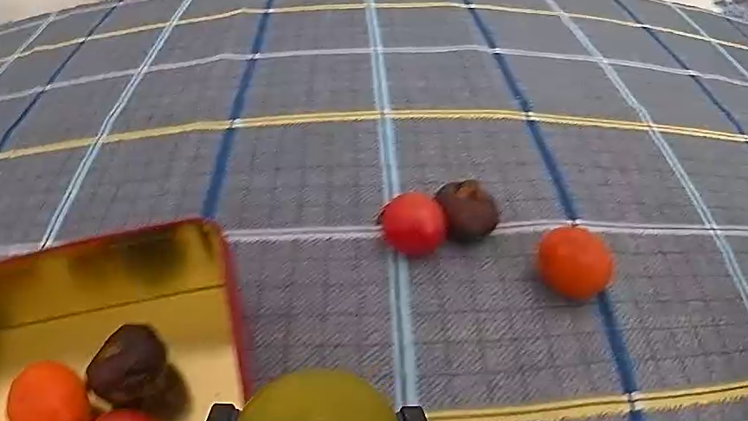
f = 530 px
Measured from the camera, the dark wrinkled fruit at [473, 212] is 0.255 meters away.
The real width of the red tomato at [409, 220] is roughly 0.031 meters.
